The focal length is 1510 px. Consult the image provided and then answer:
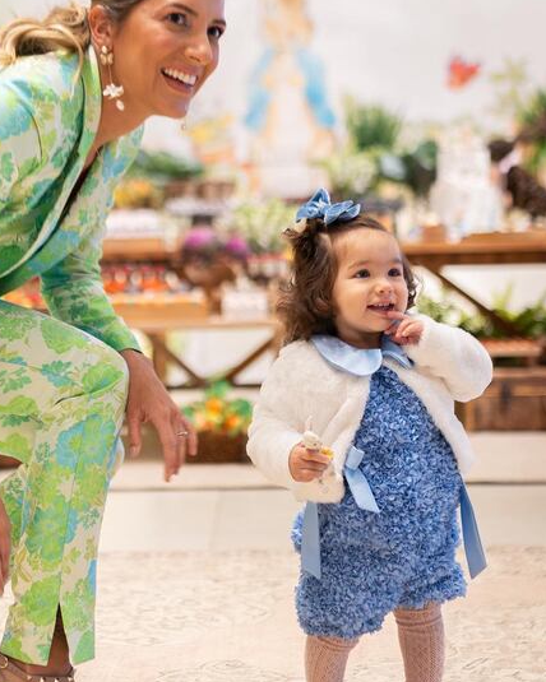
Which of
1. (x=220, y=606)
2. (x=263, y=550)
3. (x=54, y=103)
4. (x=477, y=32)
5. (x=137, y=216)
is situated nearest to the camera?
(x=54, y=103)

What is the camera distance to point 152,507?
16.7 feet

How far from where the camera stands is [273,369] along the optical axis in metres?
2.70

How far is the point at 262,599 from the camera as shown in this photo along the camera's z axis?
369 centimetres

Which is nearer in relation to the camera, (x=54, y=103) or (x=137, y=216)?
(x=54, y=103)

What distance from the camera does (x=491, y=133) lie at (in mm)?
8980

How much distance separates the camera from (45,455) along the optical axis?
248 cm

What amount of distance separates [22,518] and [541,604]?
1487 mm

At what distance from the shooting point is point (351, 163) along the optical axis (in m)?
8.57

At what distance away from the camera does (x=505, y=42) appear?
8.99 metres

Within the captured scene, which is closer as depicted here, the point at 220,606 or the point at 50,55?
the point at 50,55

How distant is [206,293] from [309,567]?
4158 millimetres

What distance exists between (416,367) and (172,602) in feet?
4.18

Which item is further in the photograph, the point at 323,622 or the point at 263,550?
the point at 263,550

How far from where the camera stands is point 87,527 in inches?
97.6

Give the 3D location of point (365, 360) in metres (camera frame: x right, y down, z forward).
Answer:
(0.16, 0.03, 2.62)

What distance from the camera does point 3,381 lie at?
2.50 m

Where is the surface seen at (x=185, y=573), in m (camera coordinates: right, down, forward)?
(-0.23, 0.61, 4.01)

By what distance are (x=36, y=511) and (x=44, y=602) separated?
14cm

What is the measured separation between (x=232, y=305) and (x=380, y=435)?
4145 mm

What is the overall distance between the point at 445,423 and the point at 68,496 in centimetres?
66

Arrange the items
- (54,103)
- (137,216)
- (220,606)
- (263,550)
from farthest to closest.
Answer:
1. (137,216)
2. (263,550)
3. (220,606)
4. (54,103)

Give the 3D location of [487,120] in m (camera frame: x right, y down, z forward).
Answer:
(1.28, -1.31, 9.00)
